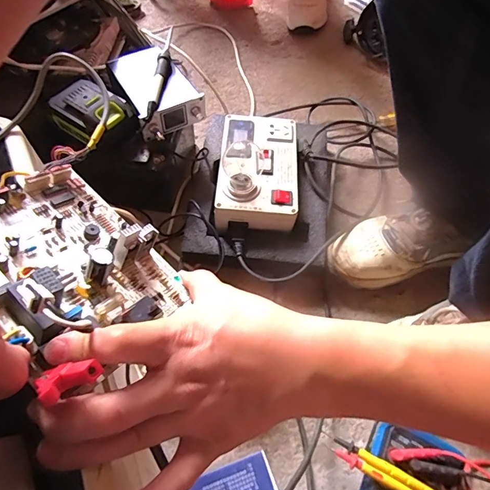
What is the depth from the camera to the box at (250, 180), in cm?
62.1
